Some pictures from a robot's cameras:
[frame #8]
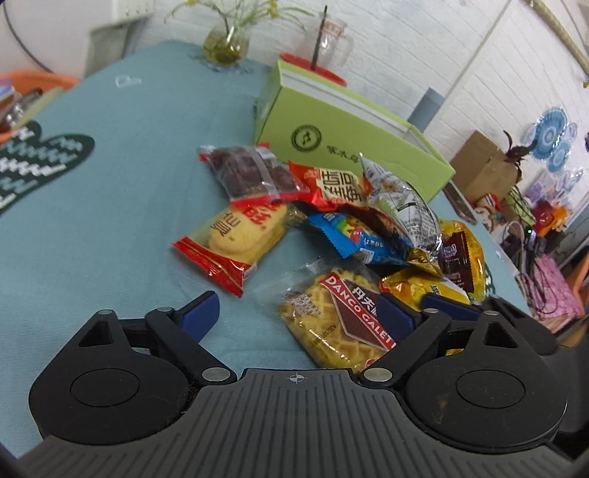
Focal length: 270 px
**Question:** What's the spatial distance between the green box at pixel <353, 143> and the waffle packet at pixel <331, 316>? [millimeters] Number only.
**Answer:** 220

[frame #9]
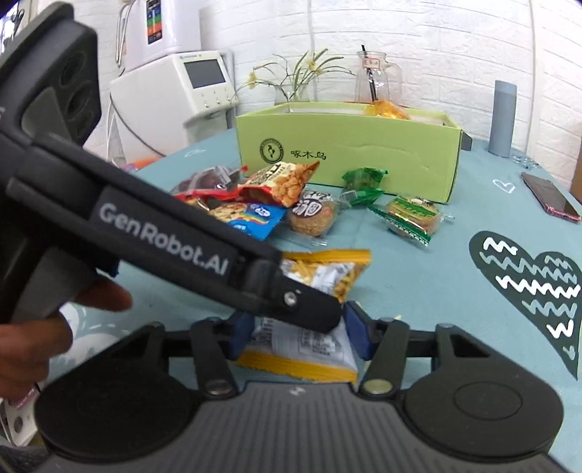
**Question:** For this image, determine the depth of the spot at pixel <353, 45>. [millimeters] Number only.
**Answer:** 626

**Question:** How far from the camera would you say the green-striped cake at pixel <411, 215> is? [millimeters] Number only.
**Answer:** 232

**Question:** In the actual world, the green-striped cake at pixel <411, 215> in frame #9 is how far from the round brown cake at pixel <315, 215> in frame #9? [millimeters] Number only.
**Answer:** 89

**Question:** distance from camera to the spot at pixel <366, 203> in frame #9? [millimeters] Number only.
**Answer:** 290

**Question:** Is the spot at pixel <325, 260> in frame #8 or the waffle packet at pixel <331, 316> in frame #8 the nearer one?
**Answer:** waffle packet at pixel <331, 316> in frame #8

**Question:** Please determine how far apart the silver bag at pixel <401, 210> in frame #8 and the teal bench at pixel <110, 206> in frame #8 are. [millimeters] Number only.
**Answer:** 239

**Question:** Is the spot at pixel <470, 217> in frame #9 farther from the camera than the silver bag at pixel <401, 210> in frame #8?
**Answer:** yes

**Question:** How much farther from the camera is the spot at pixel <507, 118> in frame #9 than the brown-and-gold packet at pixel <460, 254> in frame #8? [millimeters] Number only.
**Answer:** 197

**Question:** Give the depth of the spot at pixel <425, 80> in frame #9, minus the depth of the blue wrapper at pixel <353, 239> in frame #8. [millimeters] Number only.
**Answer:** 381

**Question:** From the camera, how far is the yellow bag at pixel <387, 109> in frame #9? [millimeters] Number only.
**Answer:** 314

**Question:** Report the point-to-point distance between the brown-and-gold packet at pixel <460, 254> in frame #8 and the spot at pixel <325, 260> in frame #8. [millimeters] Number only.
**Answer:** 142

